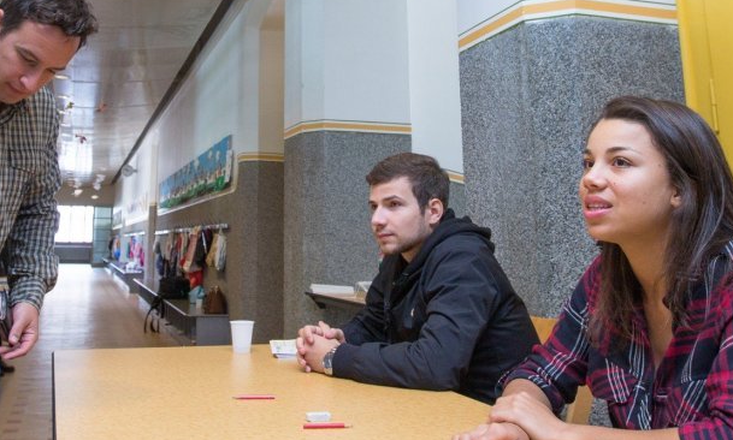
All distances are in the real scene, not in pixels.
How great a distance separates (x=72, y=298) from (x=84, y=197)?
15651 mm

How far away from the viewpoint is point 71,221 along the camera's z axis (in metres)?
25.8

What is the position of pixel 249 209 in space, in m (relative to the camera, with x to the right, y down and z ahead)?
(-1.08, -0.09, 5.43)

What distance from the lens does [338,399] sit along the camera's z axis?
1.27 m

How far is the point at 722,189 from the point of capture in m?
1.02

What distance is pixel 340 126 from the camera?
161 inches

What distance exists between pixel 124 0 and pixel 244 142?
1.89 meters

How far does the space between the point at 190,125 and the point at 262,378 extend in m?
7.31

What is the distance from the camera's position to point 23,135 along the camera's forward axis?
1.32 meters

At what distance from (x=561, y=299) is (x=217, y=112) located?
5400 mm

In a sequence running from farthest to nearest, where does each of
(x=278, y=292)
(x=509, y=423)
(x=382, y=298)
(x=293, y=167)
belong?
(x=278, y=292) > (x=293, y=167) > (x=382, y=298) > (x=509, y=423)

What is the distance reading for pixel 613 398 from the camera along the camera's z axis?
43.3 inches

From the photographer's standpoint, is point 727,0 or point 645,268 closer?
point 645,268

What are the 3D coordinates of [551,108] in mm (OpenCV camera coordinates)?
(617, -379, 2163)

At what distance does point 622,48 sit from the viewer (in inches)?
87.4

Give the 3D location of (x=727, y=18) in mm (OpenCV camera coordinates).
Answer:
(1146, -650, 2128)

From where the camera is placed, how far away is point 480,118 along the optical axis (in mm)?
2447

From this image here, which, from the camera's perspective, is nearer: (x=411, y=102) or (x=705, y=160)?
(x=705, y=160)

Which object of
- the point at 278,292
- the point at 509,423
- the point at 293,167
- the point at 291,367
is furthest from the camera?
the point at 278,292

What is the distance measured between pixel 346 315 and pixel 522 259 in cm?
158

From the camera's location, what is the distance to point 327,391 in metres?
1.34

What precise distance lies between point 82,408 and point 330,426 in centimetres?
49

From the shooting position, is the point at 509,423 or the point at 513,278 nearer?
the point at 509,423
